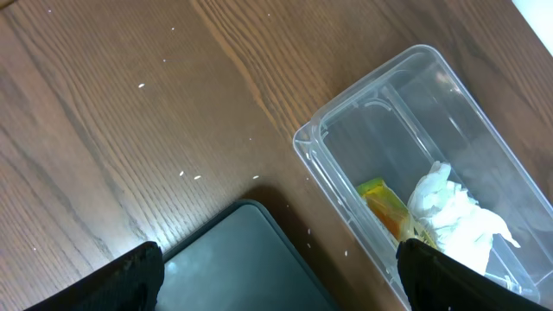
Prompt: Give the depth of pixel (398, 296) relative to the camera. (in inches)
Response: Depth: 12.7 inches.

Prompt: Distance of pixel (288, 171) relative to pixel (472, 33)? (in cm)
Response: Looks like 29.9 centimetres.

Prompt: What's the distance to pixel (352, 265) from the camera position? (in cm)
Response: Roughly 32.4 centimetres.

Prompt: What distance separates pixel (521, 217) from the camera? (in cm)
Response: About 26.7 centimetres.

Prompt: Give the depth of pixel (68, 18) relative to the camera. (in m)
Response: Estimated at 0.327 metres.

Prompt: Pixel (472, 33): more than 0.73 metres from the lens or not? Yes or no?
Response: No.

